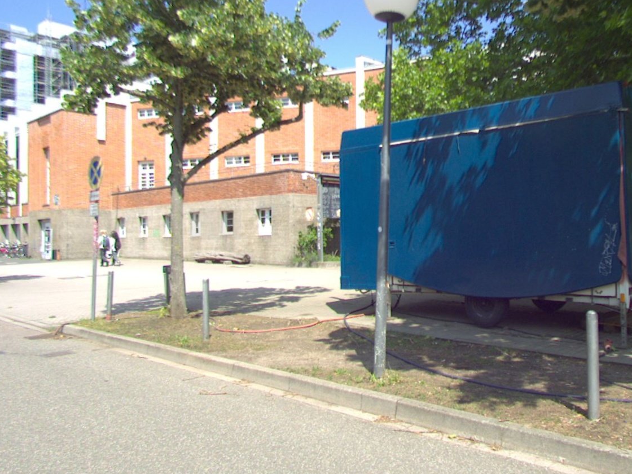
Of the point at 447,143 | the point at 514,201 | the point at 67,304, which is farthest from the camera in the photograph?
the point at 67,304

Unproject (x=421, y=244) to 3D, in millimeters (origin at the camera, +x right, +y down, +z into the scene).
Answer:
(1545, 97, 8082)

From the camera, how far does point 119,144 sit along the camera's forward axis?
127 feet

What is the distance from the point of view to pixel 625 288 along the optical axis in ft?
19.7

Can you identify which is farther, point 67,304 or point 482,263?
point 67,304

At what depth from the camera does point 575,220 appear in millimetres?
6333

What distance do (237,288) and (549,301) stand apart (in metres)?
12.2

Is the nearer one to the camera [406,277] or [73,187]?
[406,277]

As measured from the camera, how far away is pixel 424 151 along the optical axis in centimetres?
803

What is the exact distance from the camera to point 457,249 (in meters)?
7.59

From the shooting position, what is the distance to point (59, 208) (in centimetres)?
3674

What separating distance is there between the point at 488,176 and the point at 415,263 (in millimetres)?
1688

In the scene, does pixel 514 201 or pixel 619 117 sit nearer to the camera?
pixel 619 117

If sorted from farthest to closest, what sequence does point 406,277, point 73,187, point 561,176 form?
1. point 73,187
2. point 406,277
3. point 561,176

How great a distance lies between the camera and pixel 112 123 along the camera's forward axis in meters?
38.5

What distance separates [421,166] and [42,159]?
3695 cm

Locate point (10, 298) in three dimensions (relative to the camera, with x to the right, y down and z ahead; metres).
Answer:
(-8.58, 1.67, 17.42)

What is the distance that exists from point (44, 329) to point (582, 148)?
9648 mm

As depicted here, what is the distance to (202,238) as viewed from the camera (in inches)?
1186

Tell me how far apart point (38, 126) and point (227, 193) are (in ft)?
60.4

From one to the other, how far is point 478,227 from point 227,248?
72.6ft

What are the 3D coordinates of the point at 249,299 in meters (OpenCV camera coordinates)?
(-1.55, 1.47, 13.96)

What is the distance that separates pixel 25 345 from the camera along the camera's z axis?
950 cm
